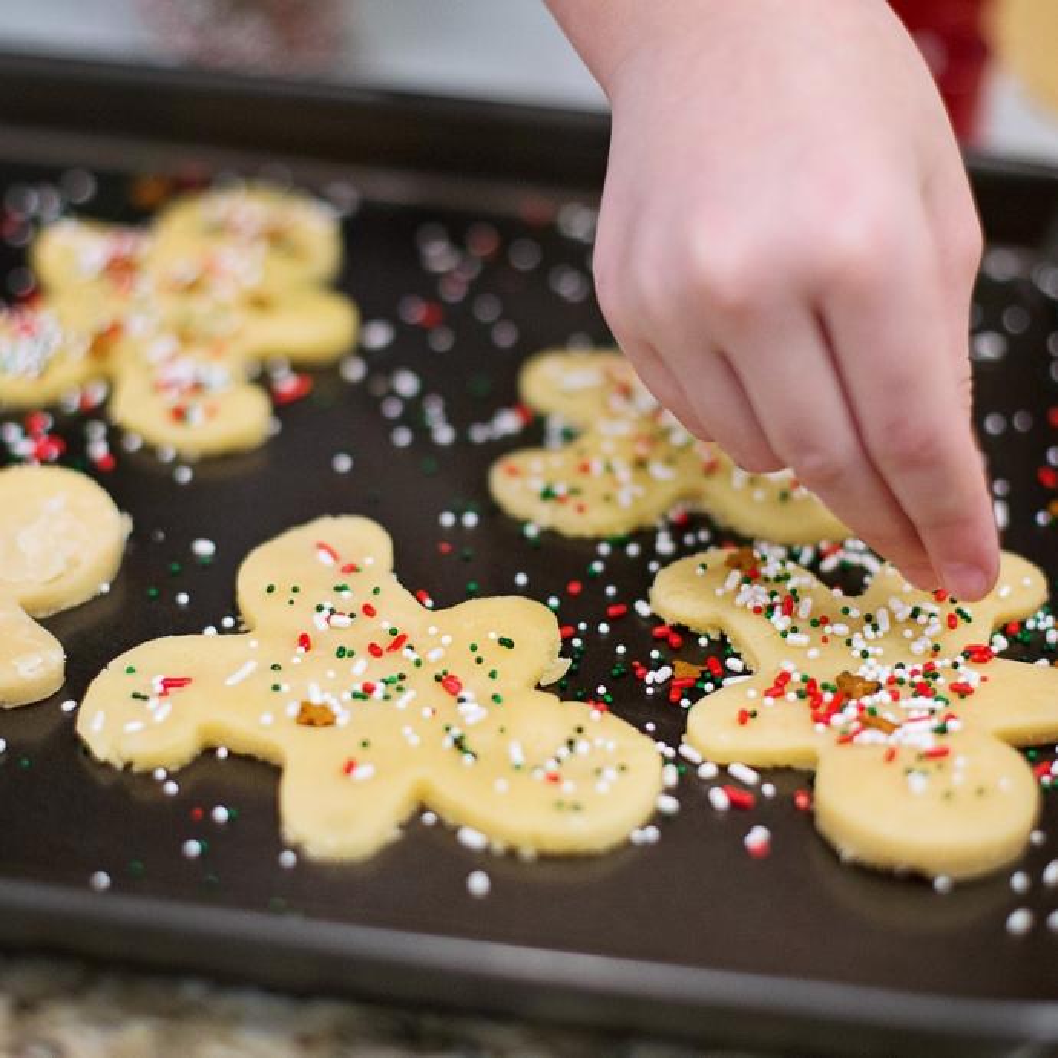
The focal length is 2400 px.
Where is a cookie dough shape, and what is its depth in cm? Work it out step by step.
Pixel: (381, 706)
Edges: (123, 655), (657, 770)
Size in the image = sqrt((657 - 123)**2 + (770 - 655)**2) = 546 px
Real size ~ 8.8 cm
Distance = focal length * real size / size in the image = 2400 * 8.8 / 546 = 38.7 cm
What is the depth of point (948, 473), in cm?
34.8
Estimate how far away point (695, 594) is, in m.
0.41
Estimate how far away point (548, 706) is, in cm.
38.8
